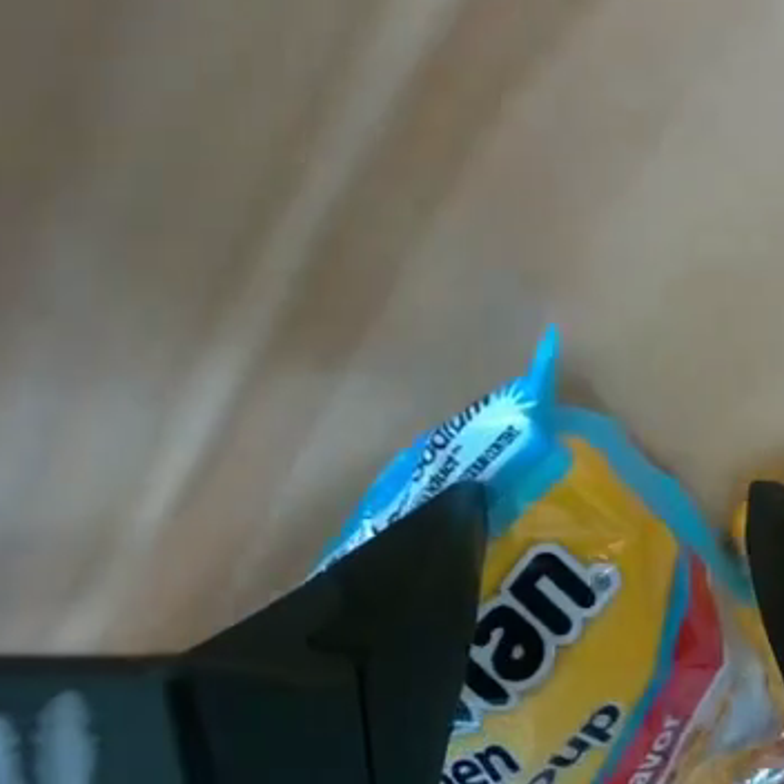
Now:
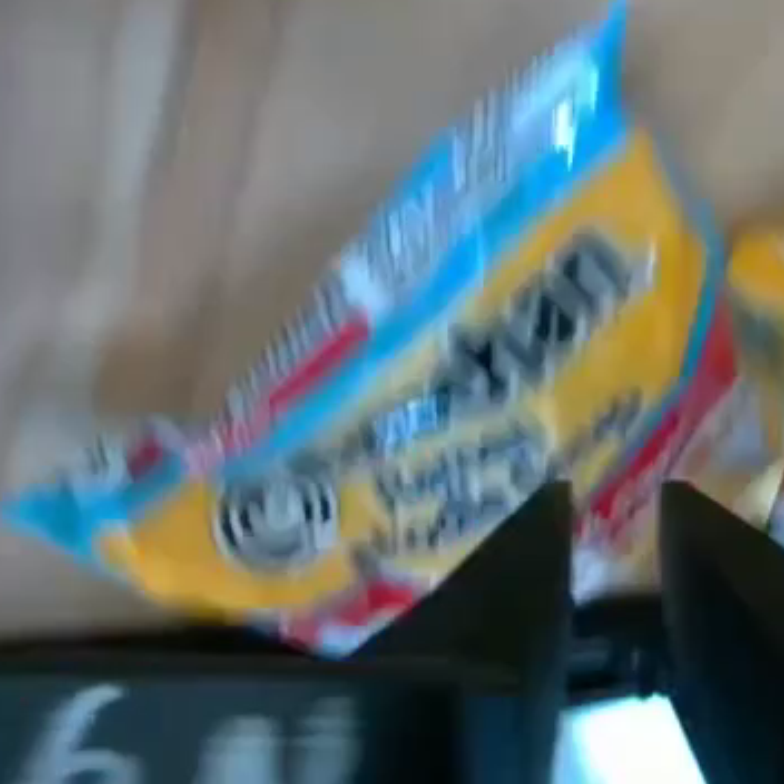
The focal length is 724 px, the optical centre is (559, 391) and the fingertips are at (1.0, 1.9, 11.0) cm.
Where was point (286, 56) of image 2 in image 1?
[348, 371]
